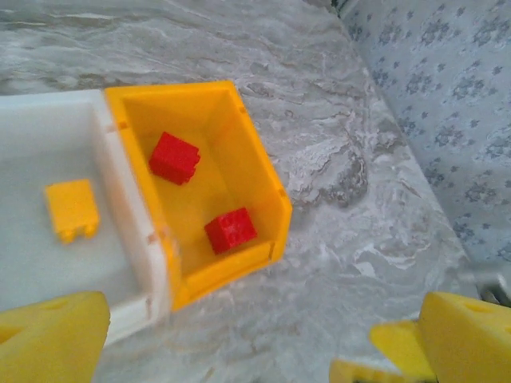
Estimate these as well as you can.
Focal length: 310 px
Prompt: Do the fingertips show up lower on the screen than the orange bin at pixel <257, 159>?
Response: yes

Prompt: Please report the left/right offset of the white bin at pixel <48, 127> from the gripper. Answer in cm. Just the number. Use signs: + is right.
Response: -16.6

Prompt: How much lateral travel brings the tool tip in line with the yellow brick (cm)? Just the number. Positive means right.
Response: -14.8

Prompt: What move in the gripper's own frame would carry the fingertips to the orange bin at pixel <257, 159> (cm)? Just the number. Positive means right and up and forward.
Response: [-0.6, -2.7, 20.8]

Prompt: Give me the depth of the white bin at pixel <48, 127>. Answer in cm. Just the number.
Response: 23.9

